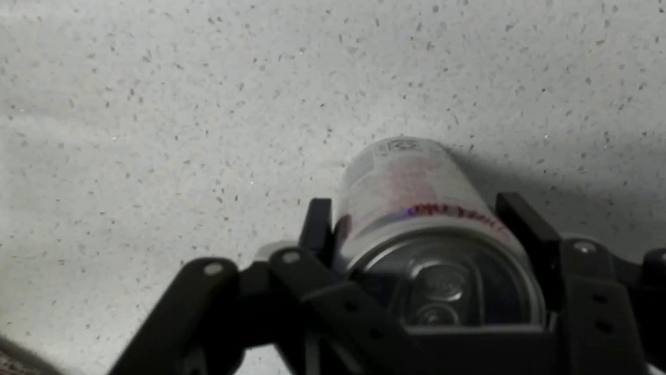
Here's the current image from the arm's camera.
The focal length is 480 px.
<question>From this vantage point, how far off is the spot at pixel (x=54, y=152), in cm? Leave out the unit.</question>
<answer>23.3</answer>
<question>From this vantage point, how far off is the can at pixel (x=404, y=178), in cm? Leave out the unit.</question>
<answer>14.9</answer>
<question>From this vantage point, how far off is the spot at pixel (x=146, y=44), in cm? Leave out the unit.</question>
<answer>21.4</answer>
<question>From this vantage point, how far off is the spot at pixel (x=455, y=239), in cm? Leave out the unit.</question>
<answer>11.9</answer>
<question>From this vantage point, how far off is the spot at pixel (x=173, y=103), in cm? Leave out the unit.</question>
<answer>22.1</answer>
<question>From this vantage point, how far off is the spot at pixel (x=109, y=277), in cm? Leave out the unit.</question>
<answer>25.0</answer>
